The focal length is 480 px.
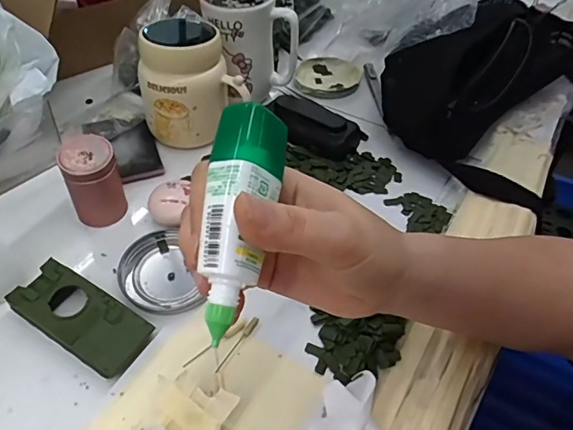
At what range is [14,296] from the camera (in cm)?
33.7

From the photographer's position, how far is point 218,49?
44.9cm

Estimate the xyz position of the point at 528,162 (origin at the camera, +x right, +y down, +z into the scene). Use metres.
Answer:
(0.241, -0.052, 0.497)

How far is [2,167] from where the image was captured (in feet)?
1.405

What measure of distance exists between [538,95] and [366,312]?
0.420 meters

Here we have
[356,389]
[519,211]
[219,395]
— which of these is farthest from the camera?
[519,211]

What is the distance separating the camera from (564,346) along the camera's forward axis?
1.126ft

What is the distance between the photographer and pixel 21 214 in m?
0.446

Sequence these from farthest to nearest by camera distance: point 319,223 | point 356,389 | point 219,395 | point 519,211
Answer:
point 519,211
point 356,389
point 219,395
point 319,223

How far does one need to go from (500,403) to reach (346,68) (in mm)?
575

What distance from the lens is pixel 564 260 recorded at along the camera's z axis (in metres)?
0.329

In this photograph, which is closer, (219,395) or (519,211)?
(219,395)

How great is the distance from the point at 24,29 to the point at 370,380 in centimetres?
42.4

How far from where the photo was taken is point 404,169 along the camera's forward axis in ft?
1.576

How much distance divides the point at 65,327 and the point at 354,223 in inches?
9.11

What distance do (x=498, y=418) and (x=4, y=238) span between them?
0.777 m

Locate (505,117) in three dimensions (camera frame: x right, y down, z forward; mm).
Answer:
(234, -105, 533)

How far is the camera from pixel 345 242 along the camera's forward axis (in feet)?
0.668

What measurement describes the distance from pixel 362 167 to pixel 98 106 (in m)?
0.305

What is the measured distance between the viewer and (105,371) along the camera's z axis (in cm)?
31.6

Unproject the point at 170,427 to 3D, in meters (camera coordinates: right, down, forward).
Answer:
(-0.067, 0.123, 0.271)

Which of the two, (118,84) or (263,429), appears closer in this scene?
(263,429)

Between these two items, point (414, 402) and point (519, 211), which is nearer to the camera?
point (414, 402)
